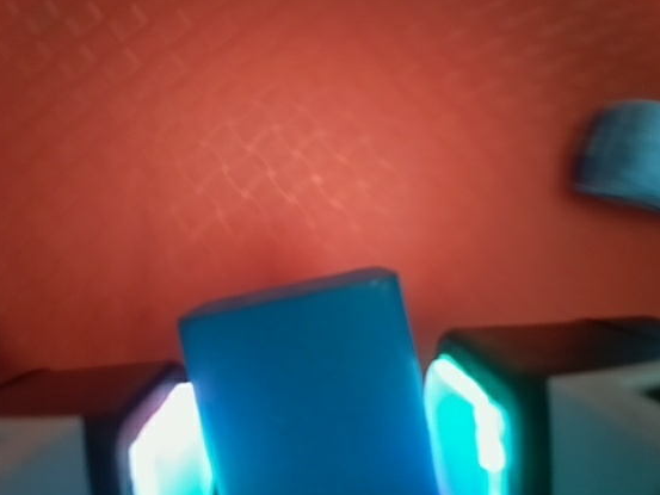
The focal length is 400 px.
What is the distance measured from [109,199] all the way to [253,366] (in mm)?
60

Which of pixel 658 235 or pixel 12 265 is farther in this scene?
pixel 658 235

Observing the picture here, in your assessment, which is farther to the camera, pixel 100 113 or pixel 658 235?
pixel 658 235

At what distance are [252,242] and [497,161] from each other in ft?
0.227

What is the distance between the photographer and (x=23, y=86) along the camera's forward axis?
0.090 metres

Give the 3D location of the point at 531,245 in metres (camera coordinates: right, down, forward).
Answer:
(0.056, -0.001, 0.110)

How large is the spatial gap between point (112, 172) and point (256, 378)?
64mm

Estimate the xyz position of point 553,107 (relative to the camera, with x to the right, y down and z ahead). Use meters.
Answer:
(0.062, -0.039, 0.108)

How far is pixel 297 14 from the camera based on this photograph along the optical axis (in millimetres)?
98

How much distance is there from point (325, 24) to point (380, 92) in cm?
2.2

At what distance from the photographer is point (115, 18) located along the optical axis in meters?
0.092

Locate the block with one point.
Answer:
[307, 406]

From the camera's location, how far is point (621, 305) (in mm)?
115

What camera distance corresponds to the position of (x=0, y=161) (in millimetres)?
91

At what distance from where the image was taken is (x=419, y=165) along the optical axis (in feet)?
0.342

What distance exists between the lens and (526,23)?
105 mm

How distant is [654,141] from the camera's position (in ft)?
0.293
